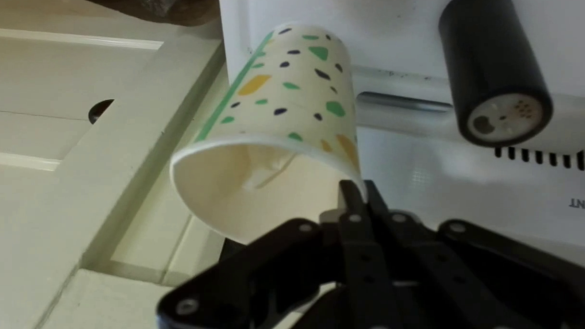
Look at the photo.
<question>How far is the speckled paper cup located at (288, 89) from me, looking through this camera in centimeters?</question>
<answer>16.6 centimeters.</answer>
<question>What's the z-distance of the black cylinder located at (496, 64) from the camera in centimeters?</question>
<answer>16.1 centimeters.</answer>
<question>How far back from the lens is pixel (445, 250) in centimeters?</question>
<answer>10.1 centimeters.</answer>
<question>whats closer to the camera pixel (242, 54) or pixel (137, 217)</question>
<answer>Pixel (242, 54).</answer>
<question>I'd like the distance from the camera to pixel (32, 131). Measure in centimeters.</question>
<answer>61.7 centimeters.</answer>
<question>what's the real distance pixel (242, 54) to the speckled paper cup located at (288, 89)
Measure in centimeters.</question>
<answer>12.2 centimeters.</answer>
